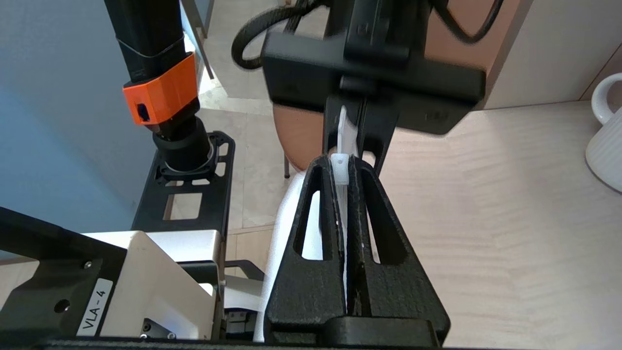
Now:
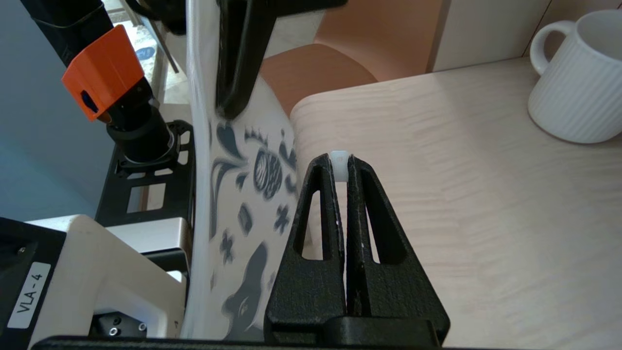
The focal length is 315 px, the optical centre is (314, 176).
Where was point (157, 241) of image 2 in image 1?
[191, 251]
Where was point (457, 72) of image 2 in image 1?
[508, 111]
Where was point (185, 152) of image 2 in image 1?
[223, 164]
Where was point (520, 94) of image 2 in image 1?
[576, 139]
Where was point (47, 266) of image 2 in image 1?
[110, 283]
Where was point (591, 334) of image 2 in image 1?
out of view
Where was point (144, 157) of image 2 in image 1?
[184, 167]
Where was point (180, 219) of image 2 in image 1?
[214, 232]
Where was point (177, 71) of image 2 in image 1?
[212, 77]
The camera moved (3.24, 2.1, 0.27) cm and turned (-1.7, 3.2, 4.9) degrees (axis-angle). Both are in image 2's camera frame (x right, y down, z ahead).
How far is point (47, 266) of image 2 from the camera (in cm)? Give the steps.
Same point in image 1: (110, 283)
Lens distortion: small
With the camera's turn undone = (110, 283) rotated by (1.7, -3.2, -4.9) degrees = (96, 295)
Parallax in x = 96 − 47 = 49 px
Pixels from centre = 96 − 314 = -218 px
Depth = (focal length × move right − pixels from centre × move ahead) ÷ parallax = (315 × 3.24 − (-218) × 0.27) ÷ 49 = (1020.6 − (-58.86)) ÷ 49 = 1079.46 ÷ 49 = 22.0 cm
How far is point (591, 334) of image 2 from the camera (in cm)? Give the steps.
Same point in image 1: out of view, so can't triangulate
Depth ≈ 22.0 cm
